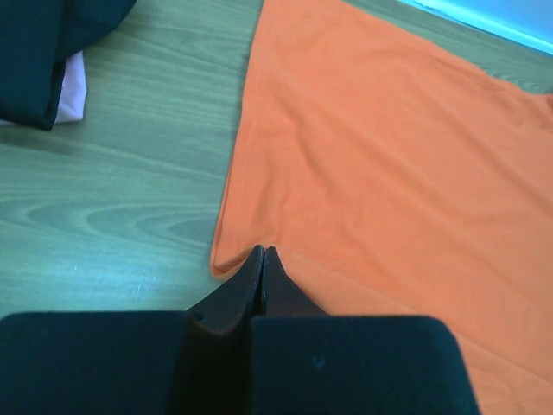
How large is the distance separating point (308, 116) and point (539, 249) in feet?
0.964

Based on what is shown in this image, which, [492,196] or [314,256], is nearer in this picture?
[314,256]

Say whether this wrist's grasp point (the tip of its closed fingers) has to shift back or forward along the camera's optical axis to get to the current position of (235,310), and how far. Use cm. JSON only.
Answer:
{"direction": "back", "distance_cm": 7.0}

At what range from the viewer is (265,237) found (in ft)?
0.901

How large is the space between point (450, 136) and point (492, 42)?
0.177 metres

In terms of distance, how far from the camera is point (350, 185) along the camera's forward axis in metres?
0.312

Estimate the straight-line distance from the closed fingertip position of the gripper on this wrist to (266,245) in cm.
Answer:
12.4

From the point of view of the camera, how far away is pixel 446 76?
392 mm

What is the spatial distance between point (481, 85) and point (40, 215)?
475 millimetres

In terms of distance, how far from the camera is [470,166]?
36.7 cm

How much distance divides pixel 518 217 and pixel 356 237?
0.685 ft

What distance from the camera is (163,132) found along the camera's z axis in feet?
0.888

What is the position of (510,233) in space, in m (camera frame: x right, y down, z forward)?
(0.249, 0.023, 0.360)

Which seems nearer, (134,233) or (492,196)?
(134,233)

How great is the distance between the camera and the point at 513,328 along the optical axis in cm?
32.9

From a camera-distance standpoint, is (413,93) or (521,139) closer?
(413,93)

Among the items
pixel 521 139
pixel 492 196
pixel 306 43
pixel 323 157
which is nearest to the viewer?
pixel 323 157

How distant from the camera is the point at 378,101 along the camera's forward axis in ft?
1.144

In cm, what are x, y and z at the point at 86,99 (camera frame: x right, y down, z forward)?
(-14.8, -8.6, 25.9)

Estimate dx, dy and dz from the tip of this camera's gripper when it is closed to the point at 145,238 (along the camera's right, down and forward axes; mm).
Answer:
(-91, 1, 97)

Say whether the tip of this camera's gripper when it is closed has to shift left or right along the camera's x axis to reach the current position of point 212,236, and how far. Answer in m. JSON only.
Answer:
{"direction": "left", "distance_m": 0.045}

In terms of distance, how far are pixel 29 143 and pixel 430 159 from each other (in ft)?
1.163

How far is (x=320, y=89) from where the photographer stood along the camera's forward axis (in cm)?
33.0

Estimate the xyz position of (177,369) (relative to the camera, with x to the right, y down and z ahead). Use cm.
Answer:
(-1.0, 1.6, 3.5)

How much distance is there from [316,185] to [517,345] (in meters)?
0.252

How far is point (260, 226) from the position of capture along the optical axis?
10.85 inches

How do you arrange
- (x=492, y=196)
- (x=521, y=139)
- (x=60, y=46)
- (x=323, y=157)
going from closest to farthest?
(x=60, y=46) < (x=323, y=157) < (x=492, y=196) < (x=521, y=139)
